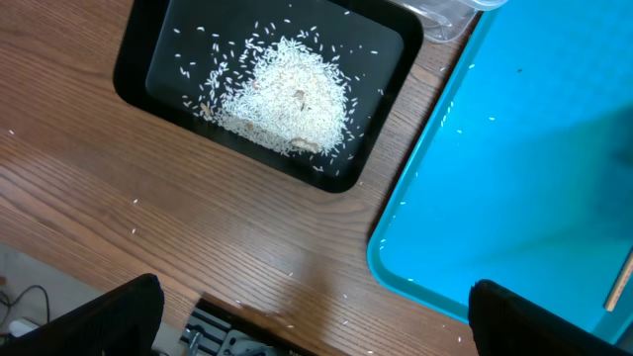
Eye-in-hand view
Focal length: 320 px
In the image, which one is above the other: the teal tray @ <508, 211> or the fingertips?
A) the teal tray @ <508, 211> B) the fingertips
A
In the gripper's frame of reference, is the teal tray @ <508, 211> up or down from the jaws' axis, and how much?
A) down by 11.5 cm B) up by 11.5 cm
A
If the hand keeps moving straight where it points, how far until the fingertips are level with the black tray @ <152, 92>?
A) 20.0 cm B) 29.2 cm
B
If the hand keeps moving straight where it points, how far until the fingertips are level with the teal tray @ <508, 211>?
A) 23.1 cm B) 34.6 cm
A
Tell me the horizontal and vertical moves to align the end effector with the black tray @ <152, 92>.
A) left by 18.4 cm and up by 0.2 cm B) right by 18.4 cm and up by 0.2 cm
A
